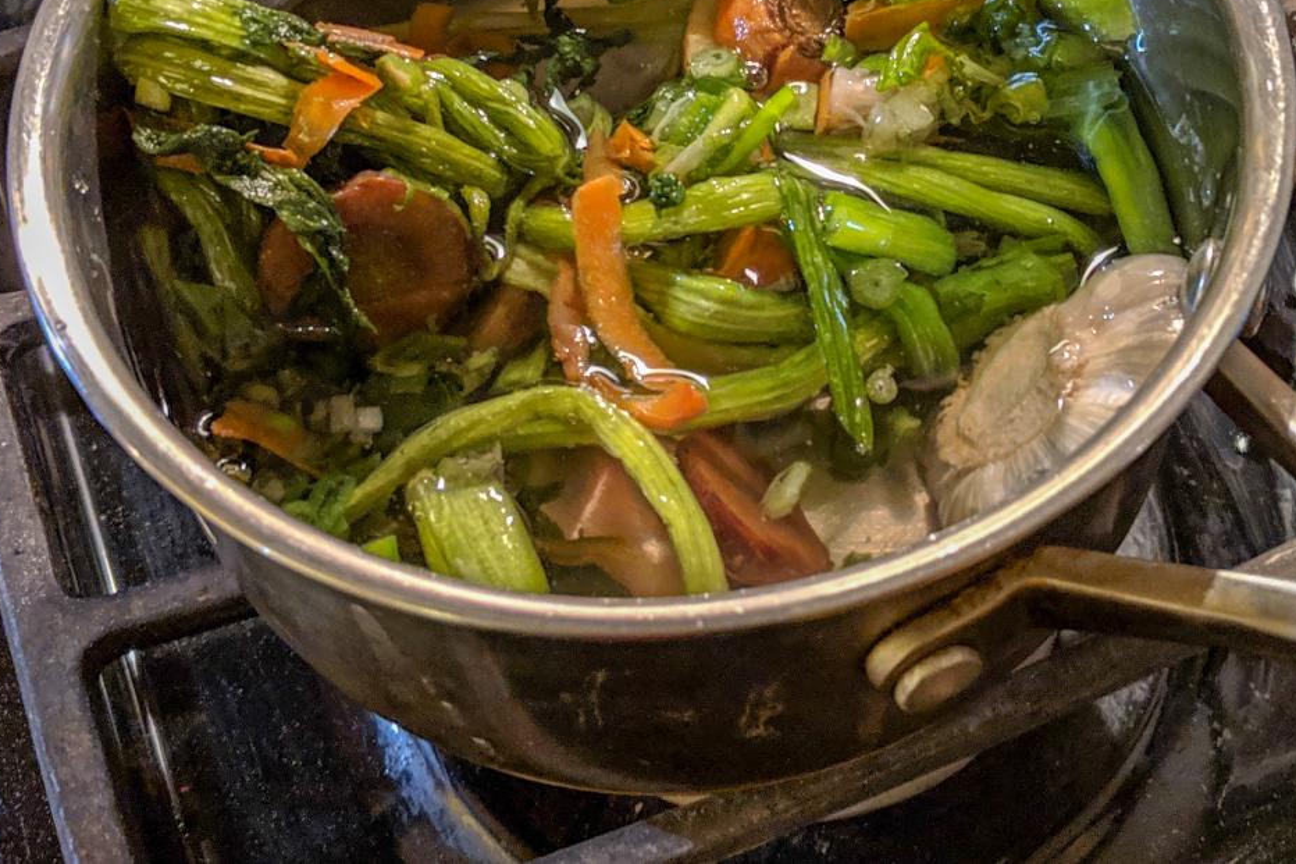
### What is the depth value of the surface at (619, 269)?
Approx. 36.9 centimetres

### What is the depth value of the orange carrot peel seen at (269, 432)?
Approx. 35.6 centimetres

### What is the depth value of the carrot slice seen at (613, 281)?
Approx. 36.7 centimetres

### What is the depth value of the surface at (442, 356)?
Approx. 36.8 centimetres

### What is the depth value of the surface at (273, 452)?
Approx. 35.5 centimetres

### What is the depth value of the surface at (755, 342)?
Approx. 37.1 centimetres

